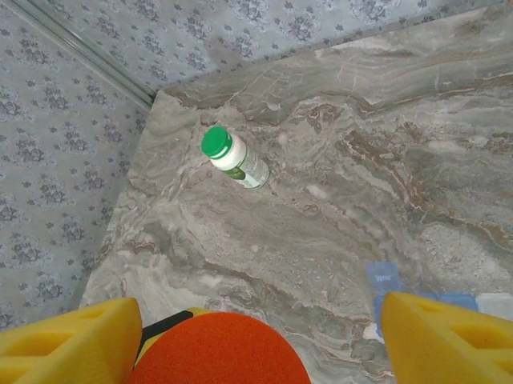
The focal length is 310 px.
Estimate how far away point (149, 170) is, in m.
0.628
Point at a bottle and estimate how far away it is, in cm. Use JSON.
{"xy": [228, 152], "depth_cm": 39.6}
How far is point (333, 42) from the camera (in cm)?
51.4
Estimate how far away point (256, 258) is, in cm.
42.4
